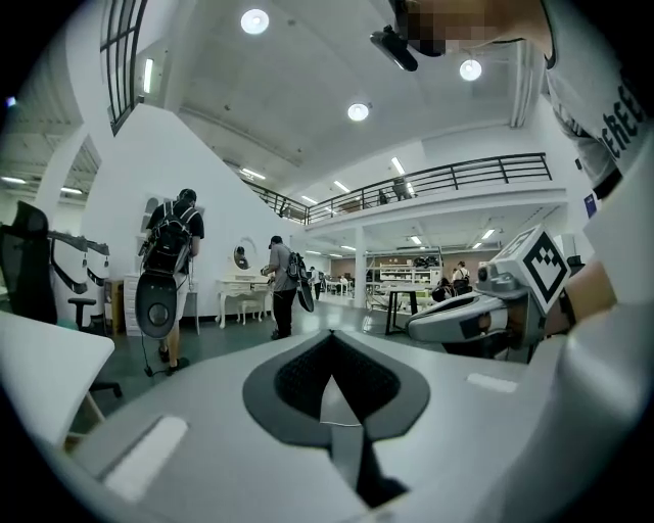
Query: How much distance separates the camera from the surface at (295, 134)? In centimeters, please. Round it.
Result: 456 centimeters.
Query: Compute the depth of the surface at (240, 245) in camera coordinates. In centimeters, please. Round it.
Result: 257 centimeters.
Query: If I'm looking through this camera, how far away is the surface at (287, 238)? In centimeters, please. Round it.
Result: 355 centimeters.
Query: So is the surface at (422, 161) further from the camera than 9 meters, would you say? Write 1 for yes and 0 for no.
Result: 0
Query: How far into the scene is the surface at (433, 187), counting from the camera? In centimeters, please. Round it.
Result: 319 centimeters.
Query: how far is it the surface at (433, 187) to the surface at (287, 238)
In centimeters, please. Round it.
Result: 379 centimeters.
